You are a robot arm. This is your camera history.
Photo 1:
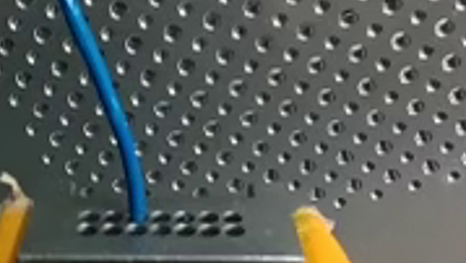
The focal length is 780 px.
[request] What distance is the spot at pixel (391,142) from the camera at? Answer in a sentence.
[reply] That's 16.4in.
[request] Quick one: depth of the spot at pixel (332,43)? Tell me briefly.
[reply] Close to 15.2in.
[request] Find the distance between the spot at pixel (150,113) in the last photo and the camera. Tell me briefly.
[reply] 15.8in.
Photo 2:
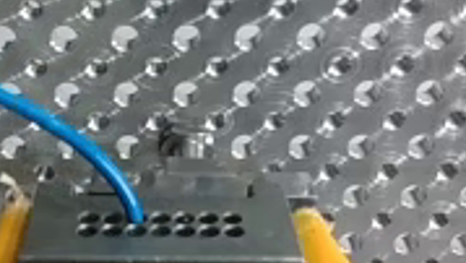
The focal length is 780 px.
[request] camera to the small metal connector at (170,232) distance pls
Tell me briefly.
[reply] Close to 4.7in.
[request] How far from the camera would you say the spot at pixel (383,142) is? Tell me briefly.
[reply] Looks like 10.8in.
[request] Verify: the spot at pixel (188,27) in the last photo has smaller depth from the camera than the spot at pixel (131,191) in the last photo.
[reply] no
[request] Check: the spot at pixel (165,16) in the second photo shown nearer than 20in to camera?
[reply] yes
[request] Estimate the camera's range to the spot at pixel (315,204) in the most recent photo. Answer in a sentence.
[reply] Its depth is about 11.1in.
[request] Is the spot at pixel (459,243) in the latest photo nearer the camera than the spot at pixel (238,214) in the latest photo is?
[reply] no
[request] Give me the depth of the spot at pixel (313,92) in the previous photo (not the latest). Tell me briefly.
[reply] Looks like 15.6in.
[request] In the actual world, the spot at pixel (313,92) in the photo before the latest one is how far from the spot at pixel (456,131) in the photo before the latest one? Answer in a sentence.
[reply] That's roughly 3.1in.
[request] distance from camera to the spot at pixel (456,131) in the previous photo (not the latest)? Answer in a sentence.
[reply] It's 16.4in away.
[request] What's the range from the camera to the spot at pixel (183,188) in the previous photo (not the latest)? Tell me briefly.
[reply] Looks like 17.0in.
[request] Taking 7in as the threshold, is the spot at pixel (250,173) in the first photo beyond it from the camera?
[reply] yes
